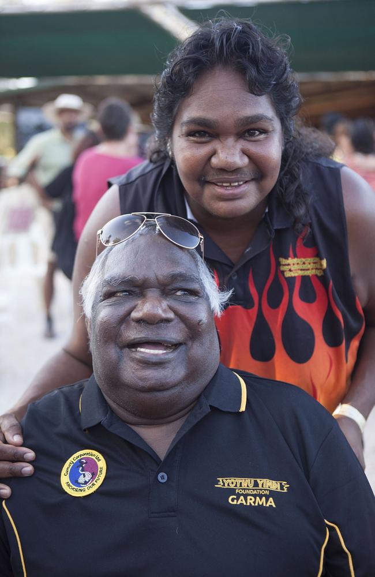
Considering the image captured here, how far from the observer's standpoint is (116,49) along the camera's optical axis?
273 inches

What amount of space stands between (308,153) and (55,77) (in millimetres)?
6317

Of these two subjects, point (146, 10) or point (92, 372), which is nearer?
point (92, 372)

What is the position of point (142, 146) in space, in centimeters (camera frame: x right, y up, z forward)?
(-53, 167, 735)

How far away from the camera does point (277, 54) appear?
190 centimetres

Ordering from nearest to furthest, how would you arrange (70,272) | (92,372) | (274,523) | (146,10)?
(274,523) → (92,372) → (70,272) → (146,10)

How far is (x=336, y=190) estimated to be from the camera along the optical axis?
2.09 m

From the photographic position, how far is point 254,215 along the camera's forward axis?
208cm

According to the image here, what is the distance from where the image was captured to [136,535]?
1.53 meters

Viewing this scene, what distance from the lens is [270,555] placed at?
1.52 metres

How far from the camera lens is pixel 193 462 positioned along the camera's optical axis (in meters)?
1.63

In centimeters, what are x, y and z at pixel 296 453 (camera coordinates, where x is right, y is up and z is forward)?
(29, -43, 165)

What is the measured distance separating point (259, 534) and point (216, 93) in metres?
1.21

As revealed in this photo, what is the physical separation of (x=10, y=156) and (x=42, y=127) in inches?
110

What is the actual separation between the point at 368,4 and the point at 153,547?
542cm

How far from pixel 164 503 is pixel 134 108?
1051 centimetres

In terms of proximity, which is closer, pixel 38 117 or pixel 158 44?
pixel 158 44

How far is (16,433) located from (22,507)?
0.21 meters

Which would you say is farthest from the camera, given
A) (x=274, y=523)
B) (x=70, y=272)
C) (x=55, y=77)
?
(x=55, y=77)

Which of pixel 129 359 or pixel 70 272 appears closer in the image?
pixel 129 359

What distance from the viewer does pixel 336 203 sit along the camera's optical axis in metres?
2.08

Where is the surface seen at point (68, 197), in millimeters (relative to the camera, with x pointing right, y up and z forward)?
(-988, 758, 5203)

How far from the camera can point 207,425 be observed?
1.70 meters
